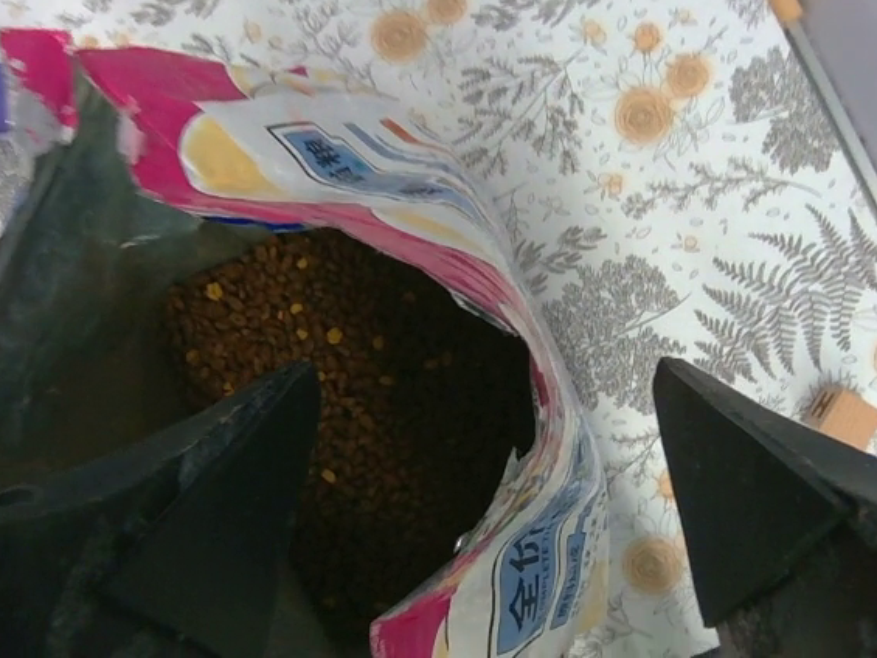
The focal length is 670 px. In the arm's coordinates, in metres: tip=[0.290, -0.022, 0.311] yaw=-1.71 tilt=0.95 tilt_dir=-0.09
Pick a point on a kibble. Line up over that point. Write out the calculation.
Kibble: at (426, 421)
Where the gripper would land: (517, 357)
Offset right in the picture ≈ -0.045 m
Offset up in the picture ≈ -0.031 m
Picture right, in the arm's axes = (cos(yaw), sin(yaw)) = (cos(-1.71), sin(-1.71)) = (-0.139, -0.990)
Picture up, in the arm's axes = (-sin(yaw), cos(yaw)) = (0.990, -0.139)
Move = offset right × picture right + offset up × picture up = -0.045 × (-0.139, -0.990) + (-0.031) × (0.990, -0.139) = (-0.024, 0.049) m
Target = tip + move = (0.290, -0.022) + (-0.024, 0.049) = (0.266, 0.027) m
Length of the move = √((-0.024)² + 0.049²) = 0.055 m
Lined up before moving (within 0.02 m)? 0.055 ≥ 0.02, so no
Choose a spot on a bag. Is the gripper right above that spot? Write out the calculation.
Bag: at (283, 149)
Where the gripper would land: (517, 357)
Offset right in the picture ≈ -0.066 m
Offset up in the picture ≈ 0.067 m
Picture right, in the arm's axes = (cos(yaw), sin(yaw)) = (cos(-1.71), sin(-1.71)) = (-0.139, -0.990)
Picture up, in the arm's axes = (-sin(yaw), cos(yaw)) = (0.990, -0.139)
Move = offset right × picture right + offset up × picture up = -0.066 × (-0.139, -0.990) + 0.067 × (0.990, -0.139) = (0.076, 0.056) m
Target = tip + move = (0.290, -0.022) + (0.076, 0.056) = (0.366, 0.034) m
Length of the move = √(0.076² + 0.056²) = 0.094 m
Lined up (within 0.02 m)? 0.094 ≥ 0.02, so no
